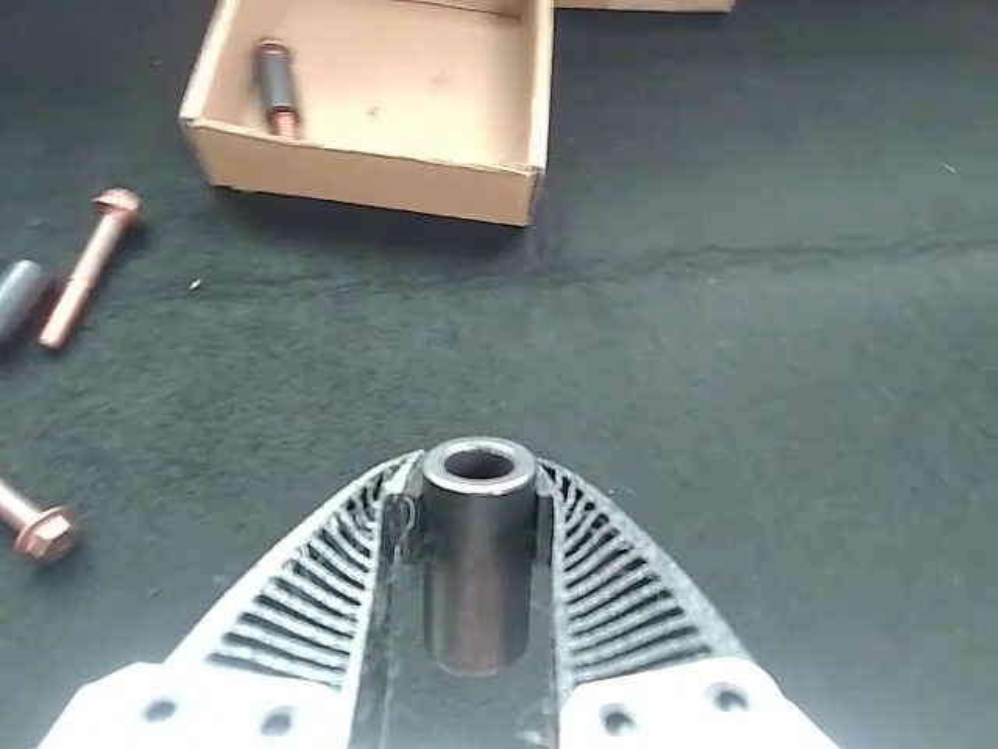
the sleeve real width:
20 millimeters
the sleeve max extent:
42 millimeters
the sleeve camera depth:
119 millimeters
